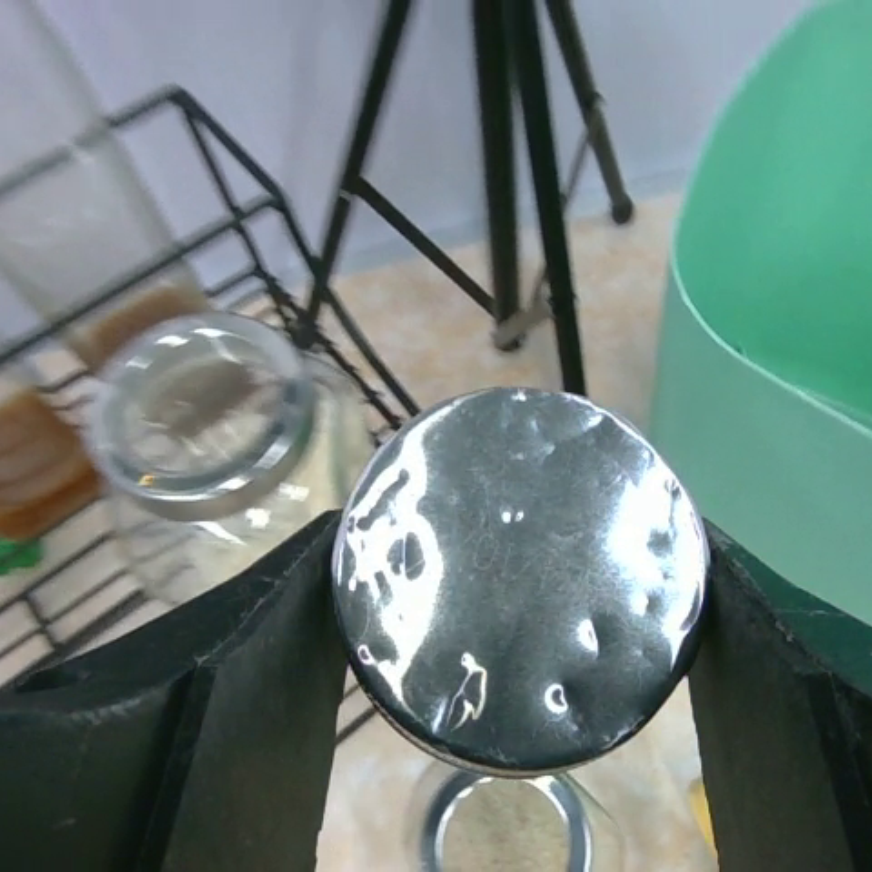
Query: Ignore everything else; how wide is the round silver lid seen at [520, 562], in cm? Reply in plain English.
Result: Something like 5.4 cm.
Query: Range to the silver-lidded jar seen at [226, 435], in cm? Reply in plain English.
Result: Close to 24.6 cm.
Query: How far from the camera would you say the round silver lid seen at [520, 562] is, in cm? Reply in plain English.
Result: I'd say 11.5 cm.
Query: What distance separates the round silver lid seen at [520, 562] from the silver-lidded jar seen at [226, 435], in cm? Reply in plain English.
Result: Straight line: 16.1 cm.
